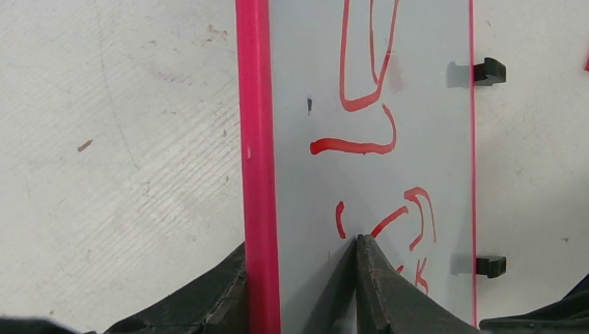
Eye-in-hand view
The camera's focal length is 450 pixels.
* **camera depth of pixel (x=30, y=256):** 33.7 centimetres
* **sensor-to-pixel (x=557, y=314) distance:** 20.7 centimetres
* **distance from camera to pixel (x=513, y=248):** 36.1 centimetres
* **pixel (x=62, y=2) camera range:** 34.2 centimetres
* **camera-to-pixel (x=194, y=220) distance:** 34.5 centimetres
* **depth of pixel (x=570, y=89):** 36.7 centimetres
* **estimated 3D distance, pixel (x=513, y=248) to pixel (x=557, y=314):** 16.4 centimetres
